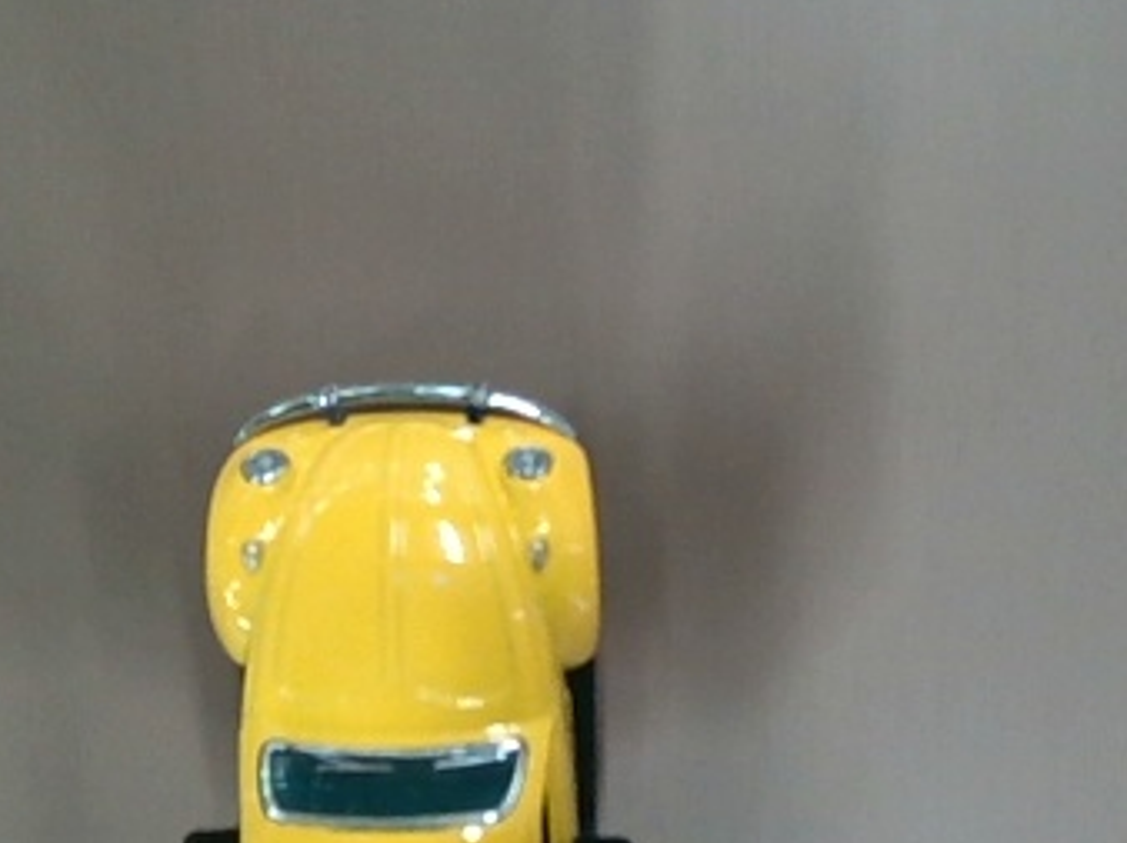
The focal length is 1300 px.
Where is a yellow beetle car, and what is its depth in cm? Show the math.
Location: (401, 534)
Edges: (241, 801), (575, 801)
Size in pixels = 575 − 241 = 334 px
Physical size ≈ 3.9 cm
Distance from the camera = focal length × physical size ÷ size in pixels = 1300 × 3.9 ÷ 334 = 15.2 cm
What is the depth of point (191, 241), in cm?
16.3
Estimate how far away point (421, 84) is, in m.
0.16
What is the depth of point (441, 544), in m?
0.15
